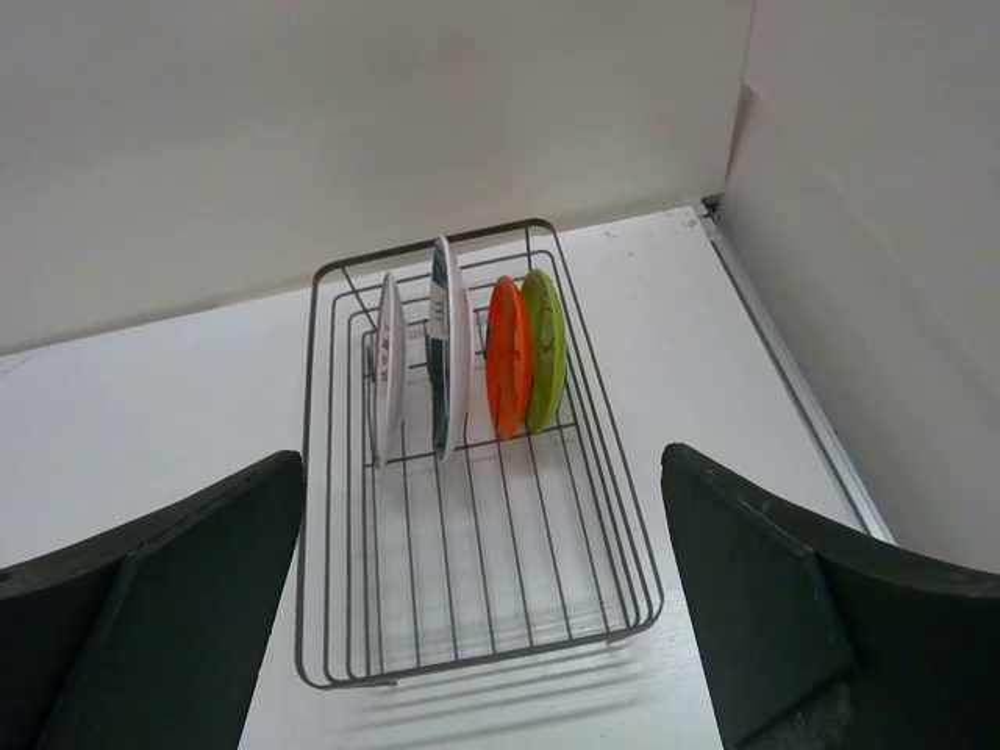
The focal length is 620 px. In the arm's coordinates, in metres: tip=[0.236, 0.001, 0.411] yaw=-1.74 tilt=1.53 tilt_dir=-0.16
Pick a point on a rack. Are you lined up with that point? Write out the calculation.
Rack: at (508, 550)
Going straight down, the gripper lands at: (583, 726)
Gap right in the image ≈ -0.054 m
Gap up in the image ≈ 0.138 m
Image right, in the arm's axes = (cos(yaw), sin(yaw)) = (cos(-1.74), sin(-1.74)) = (-0.168, -0.986)
Image up, in the arm's axes = (-sin(yaw), cos(yaw)) = (0.986, -0.168)
Move = gap right × image right + gap up × image up = -0.054 × (-0.168, -0.986) + 0.138 × (0.986, -0.168) = (0.145, 0.030) m
Goal = tip + move = (0.236, 0.001) + (0.145, 0.030) = (0.381, 0.031) m
Distance to move = √(0.145² + 0.030²) = 0.148 m
Lined up (within 0.02 m)? 0.148 ≥ 0.02, so no
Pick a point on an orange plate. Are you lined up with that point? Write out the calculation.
Orange plate: at (508, 336)
Going straight down, the gripper lands at: (583, 726)
Gap right in the image ≈ -0.033 m
Gap up in the image ≈ 0.277 m
Image right, in the arm's axes = (cos(yaw), sin(yaw)) = (cos(-1.74), sin(-1.74)) = (-0.168, -0.986)
Image up, in the arm's axes = (-sin(yaw), cos(yaw)) = (0.986, -0.168)
Move = gap right × image right + gap up × image up = -0.033 × (-0.168, -0.986) + 0.277 × (0.986, -0.168) = (0.279, -0.014) m
Goal = tip + move = (0.236, 0.001) + (0.279, -0.014) = (0.515, -0.013) m
Distance to move = √(0.279² + (-0.014)²) = 0.279 m
Lined up (within 0.02 m)? 0.279 ≥ 0.02, so no
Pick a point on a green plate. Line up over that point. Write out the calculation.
Green plate: at (539, 296)
Going straight down, the gripper lands at: (583, 726)
Gap right in the image ≈ -0.004 m
Gap up in the image ≈ 0.306 m
Image right, in the arm's axes = (cos(yaw), sin(yaw)) = (cos(-1.74), sin(-1.74)) = (-0.168, -0.986)
Image up, in the arm's axes = (-sin(yaw), cos(yaw)) = (0.986, -0.168)
Move = gap right × image right + gap up × image up = -0.004 × (-0.168, -0.986) + 0.306 × (0.986, -0.168) = (0.302, -0.047) m
Goal = tip + move = (0.236, 0.001) + (0.302, -0.047) = (0.538, -0.046) m
Distance to move = √(0.302² + (-0.047)²) = 0.306 m
Already lined up (within 0.02 m)? 0.306 ≥ 0.02, so no
